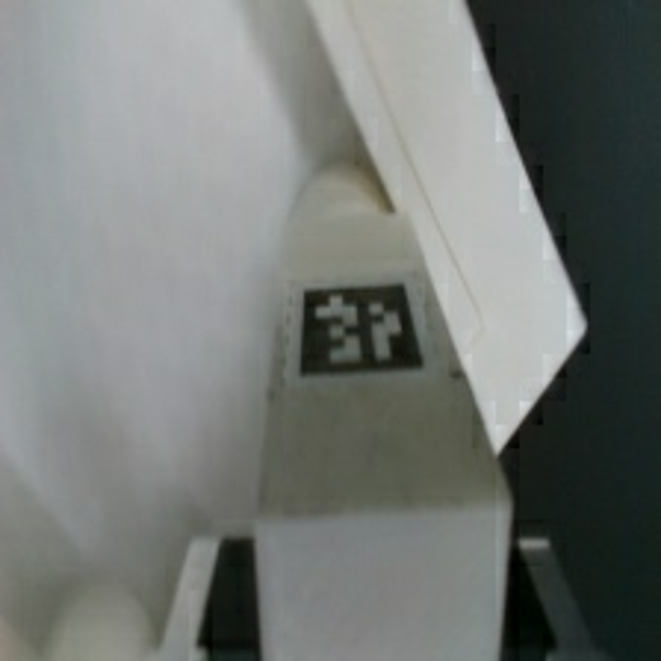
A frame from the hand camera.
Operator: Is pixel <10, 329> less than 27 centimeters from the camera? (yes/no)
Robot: Yes
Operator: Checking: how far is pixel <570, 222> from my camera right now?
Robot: Depth: 14.8 centimeters.
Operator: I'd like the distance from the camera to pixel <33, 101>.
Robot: 12.9 centimeters from the camera.
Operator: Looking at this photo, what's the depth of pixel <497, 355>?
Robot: Around 12.6 centimeters.
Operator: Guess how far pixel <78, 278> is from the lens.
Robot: Roughly 14.1 centimeters.
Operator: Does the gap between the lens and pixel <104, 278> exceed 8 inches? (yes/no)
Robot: No
